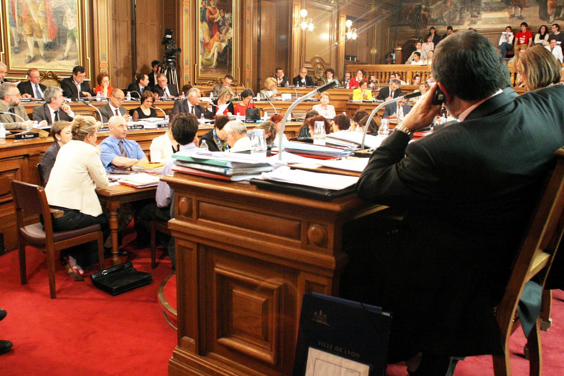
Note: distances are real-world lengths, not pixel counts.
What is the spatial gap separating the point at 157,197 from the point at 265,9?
10.2 meters

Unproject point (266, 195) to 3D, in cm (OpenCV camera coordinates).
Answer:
(-5, 2, 169)

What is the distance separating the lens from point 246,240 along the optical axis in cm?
180

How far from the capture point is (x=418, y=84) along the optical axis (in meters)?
11.8

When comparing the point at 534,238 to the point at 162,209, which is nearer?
the point at 534,238

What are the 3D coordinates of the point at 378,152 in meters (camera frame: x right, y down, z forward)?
(0.30, -0.11, 1.56)

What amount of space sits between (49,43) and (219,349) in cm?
831

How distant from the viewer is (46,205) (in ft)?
10.0

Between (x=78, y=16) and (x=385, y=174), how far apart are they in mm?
8924

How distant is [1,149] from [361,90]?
8130mm

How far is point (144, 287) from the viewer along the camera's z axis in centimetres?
338

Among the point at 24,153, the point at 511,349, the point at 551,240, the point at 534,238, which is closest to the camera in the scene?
the point at 534,238

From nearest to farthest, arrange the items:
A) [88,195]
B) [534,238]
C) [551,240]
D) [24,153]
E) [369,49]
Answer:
1. [534,238]
2. [551,240]
3. [88,195]
4. [24,153]
5. [369,49]

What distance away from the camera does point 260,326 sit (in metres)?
1.86

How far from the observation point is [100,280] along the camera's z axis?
11.0ft

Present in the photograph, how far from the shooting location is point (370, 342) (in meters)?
1.50

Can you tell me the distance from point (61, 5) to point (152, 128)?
451 cm

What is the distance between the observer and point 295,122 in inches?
278

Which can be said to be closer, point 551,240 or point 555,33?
point 551,240

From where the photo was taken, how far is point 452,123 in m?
1.62

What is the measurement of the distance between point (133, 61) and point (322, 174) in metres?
9.60

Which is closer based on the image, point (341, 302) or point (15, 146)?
point (341, 302)

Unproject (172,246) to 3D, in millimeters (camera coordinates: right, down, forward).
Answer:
(-762, 409, 3490)
